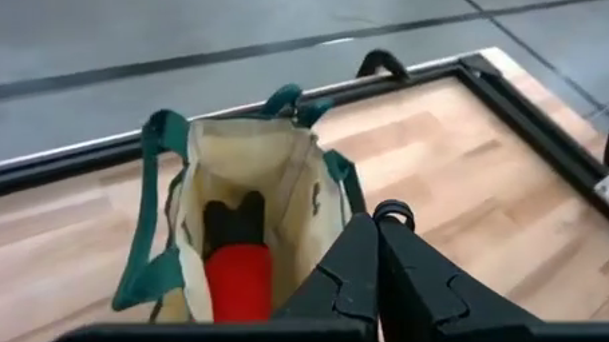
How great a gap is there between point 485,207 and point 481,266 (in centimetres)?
9.2

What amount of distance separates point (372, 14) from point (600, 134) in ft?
7.160

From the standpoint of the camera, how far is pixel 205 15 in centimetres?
225.4

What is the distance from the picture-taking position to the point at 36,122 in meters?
1.532

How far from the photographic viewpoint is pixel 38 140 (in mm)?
1484

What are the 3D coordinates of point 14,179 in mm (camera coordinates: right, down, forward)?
(-276, 8, 431)

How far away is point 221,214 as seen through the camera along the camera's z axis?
38.3 centimetres

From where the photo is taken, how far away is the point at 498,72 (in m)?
0.731

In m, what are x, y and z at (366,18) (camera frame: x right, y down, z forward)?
(0.383, -0.948, 2.632)

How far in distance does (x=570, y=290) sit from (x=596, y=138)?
0.324 m

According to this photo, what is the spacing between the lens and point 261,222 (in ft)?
1.287

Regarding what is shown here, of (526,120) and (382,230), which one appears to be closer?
(382,230)

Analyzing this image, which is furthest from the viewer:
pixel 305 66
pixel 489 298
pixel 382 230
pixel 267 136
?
pixel 305 66

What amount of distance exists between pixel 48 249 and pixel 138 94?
1458mm

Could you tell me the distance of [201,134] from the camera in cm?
34.9

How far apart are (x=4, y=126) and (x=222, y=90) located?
0.786 metres

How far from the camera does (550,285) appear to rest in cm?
49.5

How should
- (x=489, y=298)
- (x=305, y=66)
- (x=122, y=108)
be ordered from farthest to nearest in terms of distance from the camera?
(x=305, y=66)
(x=122, y=108)
(x=489, y=298)

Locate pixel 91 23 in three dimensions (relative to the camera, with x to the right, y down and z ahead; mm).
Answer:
(-940, -657, 1962)

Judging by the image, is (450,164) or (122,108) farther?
(122,108)

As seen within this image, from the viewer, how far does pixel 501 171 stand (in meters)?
0.600

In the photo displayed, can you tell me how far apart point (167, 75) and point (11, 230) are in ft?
5.129

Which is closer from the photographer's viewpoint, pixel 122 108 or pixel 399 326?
pixel 399 326
